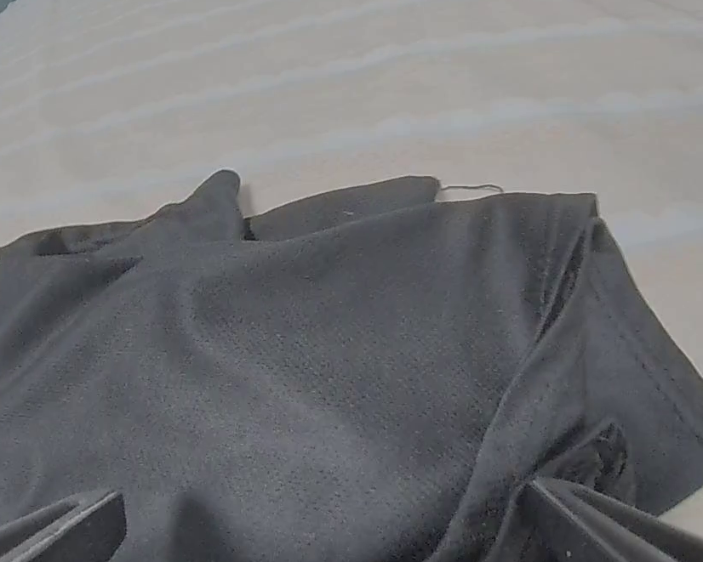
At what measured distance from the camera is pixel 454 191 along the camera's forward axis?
182mm

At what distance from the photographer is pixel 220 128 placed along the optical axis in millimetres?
240

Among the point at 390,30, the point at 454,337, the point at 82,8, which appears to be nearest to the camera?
the point at 454,337

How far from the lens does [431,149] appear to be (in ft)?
0.651

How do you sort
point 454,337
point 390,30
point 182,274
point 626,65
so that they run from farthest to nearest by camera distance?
1. point 390,30
2. point 626,65
3. point 182,274
4. point 454,337

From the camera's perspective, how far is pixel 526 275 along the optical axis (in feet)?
0.450

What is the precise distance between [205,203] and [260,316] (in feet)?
0.240

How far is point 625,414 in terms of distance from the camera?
11.5 cm

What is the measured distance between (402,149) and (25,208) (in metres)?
0.240

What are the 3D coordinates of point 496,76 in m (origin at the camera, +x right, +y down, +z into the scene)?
(0.079, -0.109, 0.221)

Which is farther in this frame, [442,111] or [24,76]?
[24,76]

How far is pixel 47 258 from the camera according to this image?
0.179 metres

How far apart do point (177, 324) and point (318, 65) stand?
7.58 inches

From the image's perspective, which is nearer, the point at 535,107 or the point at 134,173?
the point at 535,107

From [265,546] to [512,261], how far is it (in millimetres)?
112

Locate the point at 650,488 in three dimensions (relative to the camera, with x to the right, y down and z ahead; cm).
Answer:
(8.4, 5.7, 10.4)

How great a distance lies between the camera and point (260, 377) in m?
0.129

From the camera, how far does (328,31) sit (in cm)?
28.4

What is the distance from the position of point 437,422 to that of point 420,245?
6.0 cm

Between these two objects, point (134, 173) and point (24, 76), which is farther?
point (24, 76)

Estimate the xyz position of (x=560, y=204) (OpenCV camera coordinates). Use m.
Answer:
(0.074, -0.027, 0.149)

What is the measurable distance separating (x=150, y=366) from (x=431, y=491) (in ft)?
0.319

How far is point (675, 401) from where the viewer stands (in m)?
0.116
